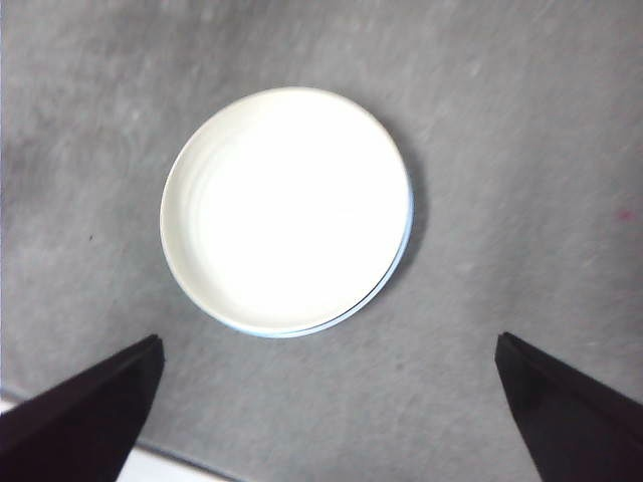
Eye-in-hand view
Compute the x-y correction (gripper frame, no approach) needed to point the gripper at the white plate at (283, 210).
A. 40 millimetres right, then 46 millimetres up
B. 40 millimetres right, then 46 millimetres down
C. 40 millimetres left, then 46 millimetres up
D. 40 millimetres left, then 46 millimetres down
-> D. 40 millimetres left, then 46 millimetres down
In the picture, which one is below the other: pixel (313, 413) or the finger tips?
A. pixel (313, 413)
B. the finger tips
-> A. pixel (313, 413)
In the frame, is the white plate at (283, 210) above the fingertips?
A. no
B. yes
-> B. yes
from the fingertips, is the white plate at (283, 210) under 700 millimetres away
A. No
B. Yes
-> B. Yes
